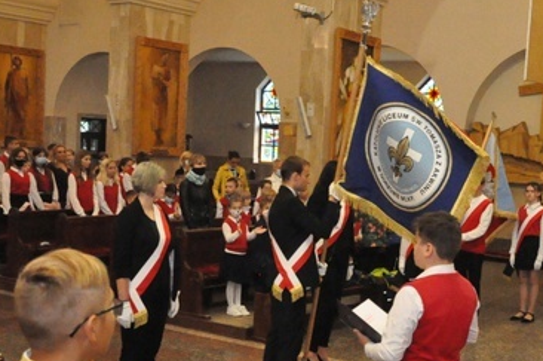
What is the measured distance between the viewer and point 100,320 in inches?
80.9

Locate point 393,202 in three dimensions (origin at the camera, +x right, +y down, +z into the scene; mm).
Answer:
(827, 150, 5685)

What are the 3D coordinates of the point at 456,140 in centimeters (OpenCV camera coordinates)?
(124, -27, 565)

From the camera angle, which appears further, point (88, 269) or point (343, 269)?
point (343, 269)

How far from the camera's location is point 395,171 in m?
5.70

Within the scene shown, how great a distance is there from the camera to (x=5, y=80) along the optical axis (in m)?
16.4

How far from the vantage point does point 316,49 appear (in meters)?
11.4

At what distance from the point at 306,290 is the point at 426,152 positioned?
1.29 meters

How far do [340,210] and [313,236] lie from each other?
14.0 inches

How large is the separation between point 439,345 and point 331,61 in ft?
26.7

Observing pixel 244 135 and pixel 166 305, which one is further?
pixel 244 135

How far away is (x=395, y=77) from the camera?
18.9 feet

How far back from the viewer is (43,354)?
2.00 meters

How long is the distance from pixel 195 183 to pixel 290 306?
17.8ft

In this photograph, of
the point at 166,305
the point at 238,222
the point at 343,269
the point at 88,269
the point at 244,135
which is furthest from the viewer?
the point at 244,135

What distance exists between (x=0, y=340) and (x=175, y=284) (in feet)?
9.48

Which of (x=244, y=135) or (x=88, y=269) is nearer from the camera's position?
(x=88, y=269)

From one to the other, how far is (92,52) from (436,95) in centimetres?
956

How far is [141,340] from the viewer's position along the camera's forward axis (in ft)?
17.9

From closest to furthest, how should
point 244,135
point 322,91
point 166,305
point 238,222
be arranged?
point 166,305 < point 238,222 < point 322,91 < point 244,135

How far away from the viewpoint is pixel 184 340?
27.0 ft

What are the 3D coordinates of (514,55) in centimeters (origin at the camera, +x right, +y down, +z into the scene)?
(478, -245, 1663)

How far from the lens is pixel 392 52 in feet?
68.6
